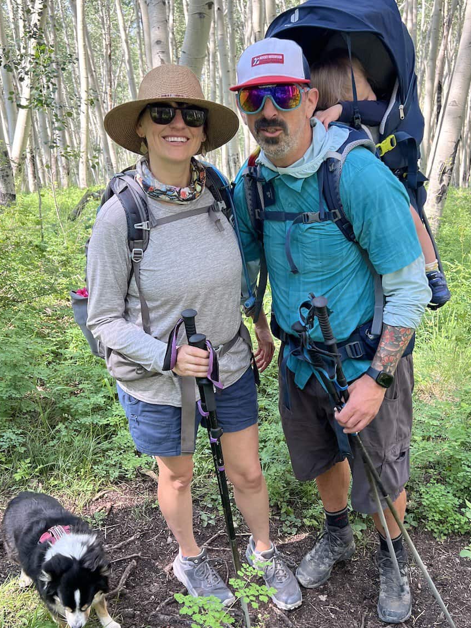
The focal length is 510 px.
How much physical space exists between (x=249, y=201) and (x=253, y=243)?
8.9 inches

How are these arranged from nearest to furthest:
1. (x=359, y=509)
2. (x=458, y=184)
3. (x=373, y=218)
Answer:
1. (x=373, y=218)
2. (x=359, y=509)
3. (x=458, y=184)

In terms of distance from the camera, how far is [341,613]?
104 inches

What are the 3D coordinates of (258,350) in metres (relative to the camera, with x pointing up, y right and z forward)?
(-0.21, 0.13, 2.95)

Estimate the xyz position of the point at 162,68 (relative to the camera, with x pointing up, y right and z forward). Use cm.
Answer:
(107, -32, 225)

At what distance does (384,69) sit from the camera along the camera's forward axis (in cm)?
238

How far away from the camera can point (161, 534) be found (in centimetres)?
322

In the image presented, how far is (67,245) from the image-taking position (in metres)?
6.89

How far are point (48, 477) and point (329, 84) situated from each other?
3.08 m

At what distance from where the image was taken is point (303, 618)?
8.62 feet

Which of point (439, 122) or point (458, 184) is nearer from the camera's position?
point (439, 122)

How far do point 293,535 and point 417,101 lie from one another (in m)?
2.56

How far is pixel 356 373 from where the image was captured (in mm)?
2306

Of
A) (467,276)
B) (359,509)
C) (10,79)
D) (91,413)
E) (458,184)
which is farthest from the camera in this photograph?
(458,184)

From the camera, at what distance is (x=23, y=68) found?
7.24m

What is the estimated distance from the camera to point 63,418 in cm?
400

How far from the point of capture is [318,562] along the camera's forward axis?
282 cm

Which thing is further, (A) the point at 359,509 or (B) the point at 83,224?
(B) the point at 83,224

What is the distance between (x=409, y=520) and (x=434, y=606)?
1.84ft

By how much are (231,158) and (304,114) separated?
11.0 meters

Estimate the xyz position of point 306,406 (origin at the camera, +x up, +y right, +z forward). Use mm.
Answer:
(-469, 357, 2580)

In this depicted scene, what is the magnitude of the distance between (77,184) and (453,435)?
31.3 m

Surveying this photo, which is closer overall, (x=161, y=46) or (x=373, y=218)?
(x=373, y=218)
